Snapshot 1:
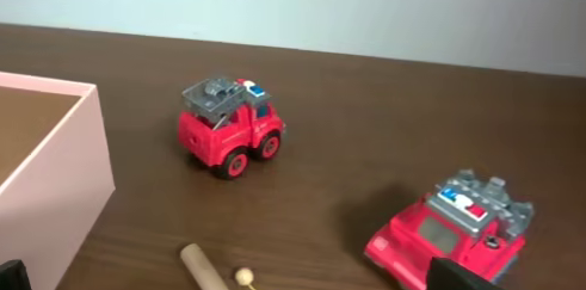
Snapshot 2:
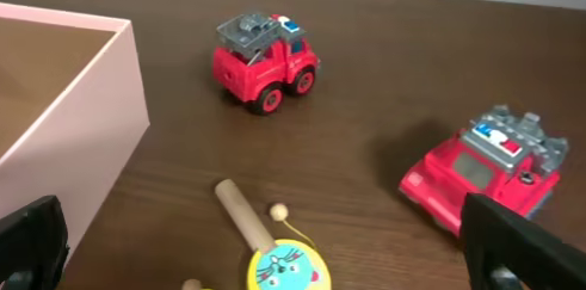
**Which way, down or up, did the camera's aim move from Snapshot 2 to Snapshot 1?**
Up

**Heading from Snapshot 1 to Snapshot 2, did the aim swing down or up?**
Down

